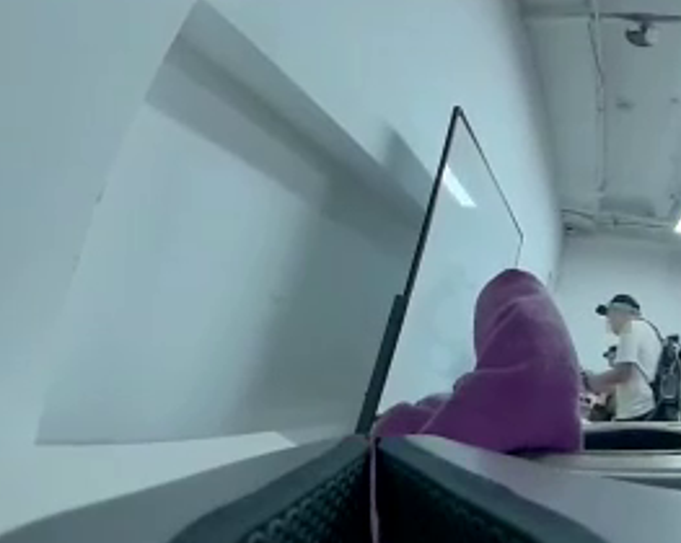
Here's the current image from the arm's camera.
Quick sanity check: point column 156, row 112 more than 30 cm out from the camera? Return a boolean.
True
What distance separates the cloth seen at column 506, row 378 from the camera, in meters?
0.122 m
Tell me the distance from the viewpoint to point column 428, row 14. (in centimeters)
109.5 cm
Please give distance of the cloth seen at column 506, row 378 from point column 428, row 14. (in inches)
52.2 in
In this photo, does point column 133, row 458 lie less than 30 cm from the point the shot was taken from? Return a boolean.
False
